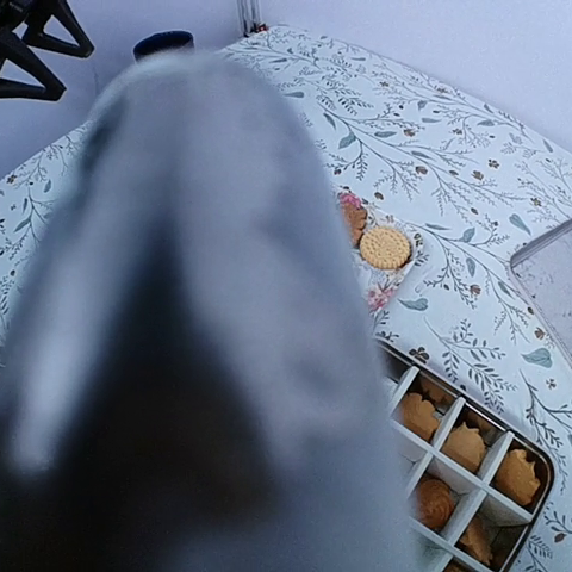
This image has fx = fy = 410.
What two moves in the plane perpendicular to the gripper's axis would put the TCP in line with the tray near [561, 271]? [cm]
Right by 34.0 centimetres / down by 3.8 centimetres.
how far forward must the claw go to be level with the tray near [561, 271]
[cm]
23.4 centimetres.
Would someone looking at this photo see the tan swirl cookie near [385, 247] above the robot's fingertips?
Yes.
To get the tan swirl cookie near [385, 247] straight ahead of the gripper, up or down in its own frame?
Down.
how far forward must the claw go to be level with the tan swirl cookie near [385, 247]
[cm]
27.4 centimetres.
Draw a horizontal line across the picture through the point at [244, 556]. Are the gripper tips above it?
Yes.
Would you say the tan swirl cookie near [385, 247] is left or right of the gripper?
Right.
